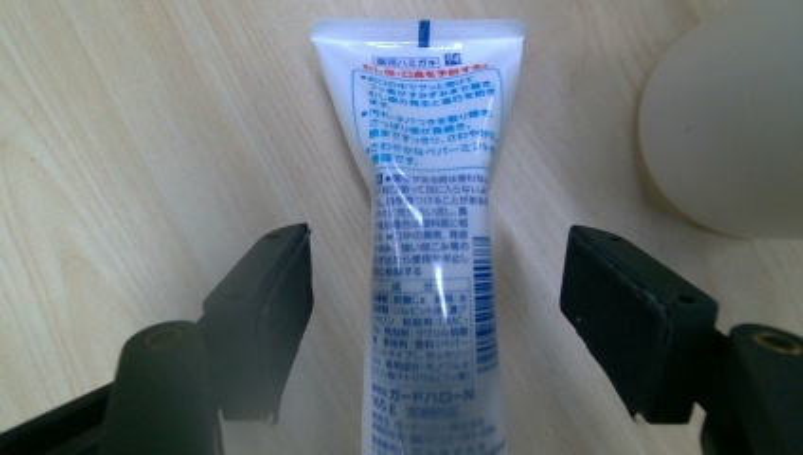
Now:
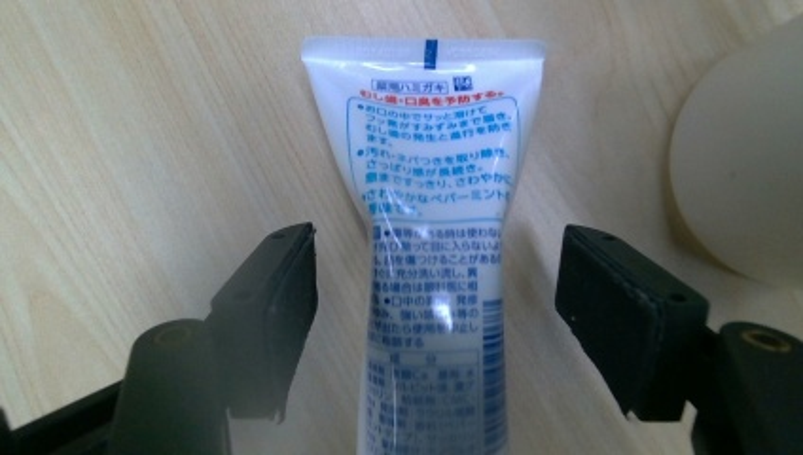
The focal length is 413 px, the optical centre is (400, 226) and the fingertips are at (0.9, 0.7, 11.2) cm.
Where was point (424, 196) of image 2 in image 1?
[420, 149]
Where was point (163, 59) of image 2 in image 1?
[185, 46]
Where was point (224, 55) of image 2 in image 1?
[240, 42]
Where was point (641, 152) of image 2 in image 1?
[613, 121]
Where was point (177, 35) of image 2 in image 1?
[197, 24]
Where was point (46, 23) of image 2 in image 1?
[80, 15]
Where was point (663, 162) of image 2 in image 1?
[633, 130]
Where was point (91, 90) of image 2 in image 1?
[120, 73]
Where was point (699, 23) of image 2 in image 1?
[660, 8]
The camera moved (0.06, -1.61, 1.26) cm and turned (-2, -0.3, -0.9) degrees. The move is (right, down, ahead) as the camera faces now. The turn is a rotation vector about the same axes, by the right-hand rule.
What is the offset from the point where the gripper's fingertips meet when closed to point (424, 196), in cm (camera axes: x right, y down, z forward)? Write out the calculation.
Match in image 1: (420, 149)
Lens distortion: small
Corrected for the turn = (420, 149) rotated by (2, 0.3, 0.9) degrees = (424, 134)
Disparity in y = 134 - 196 = -62 px
Pixels from centre = 134 - 226 = -92 px
Depth = (focal length * move down - pixels from centre * move ahead) / disparity = (413 * (-1.61) - (-92) * 1.26) / (-62) = (-664.93 - (-115.92)) / (-62) = -549.01 / (-62) = 8.9 cm
Right of the camera = (x - centre x) * depth / focal length = (424 - 400) * 8.9 / 413 = 0.5 cm
Down from the camera = (y - centre y) * depth / focal length = (196 - 226) * 8.9 / 413 = -0.6 cm
Offset = (right, down, depth) - fingertips = (0.5, -0.6, 8.9) - (0.9, 0.7, 11.2) = (-0.4, -1.3, -2.3) cm
Would the fingertips close on that exact spot? no
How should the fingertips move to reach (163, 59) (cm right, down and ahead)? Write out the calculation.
Match in image 1: (185, 46)
Lens distortion: small
Corrected for the turn = (185, 46) rotated by (2, 0.3, 0.9) degrees = (187, 26)
Disparity in y = 26 - 59 = -33 px
Pixels from centre = 26 - 226 = -200 px
Depth = (focal length * move down - pixels from centre * move ahead) / disparity = (413 * (-1.61) - (-200) * 1.26) / (-33) = (-664.93 - (-252)) / (-33) = -412.93 / (-33) = 12.5 cm
Right of the camera = (x - centre x) * depth / focal length = (163 - 400) * 12.5 / 413 = -7.2 cm
Down from the camera = (y - centre y) * depth / focal length = (59 - 226) * 12.5 / 413 = -5.1 cm
Offset = (right, down, depth) - fingertips = (-7.2, -5.1, 12.5) - (0.9, 0.7, 11.2) = (-8.1, -5.8, 1.3) cm
Would the fingertips close on that exact spot? no
